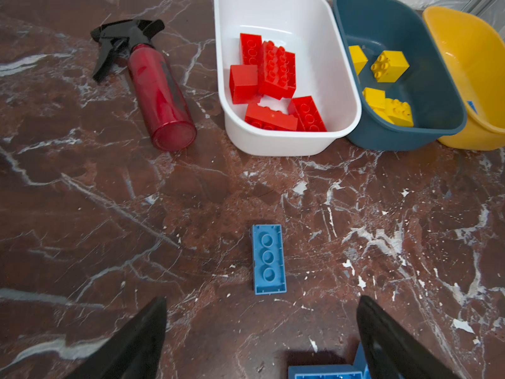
What is the projected distance from the fingertips to the blue lego at (267, 242) along the approach direction? Use m. 0.118
Is the blue lego at (267, 242) left or right of the gripper, and by how much? Use m. right by 0.009
Q: Based on the wrist camera image, which vertical direction must the end effector shift to point directly at the white tub at (297, 24)? up
After a 0.24 metres push forward along its pointing axis, is the end effector still shy of the white tub at (297, 24)? Yes
Where does the white tub at (297, 24) sit, left or right, with respect to the gripper? right
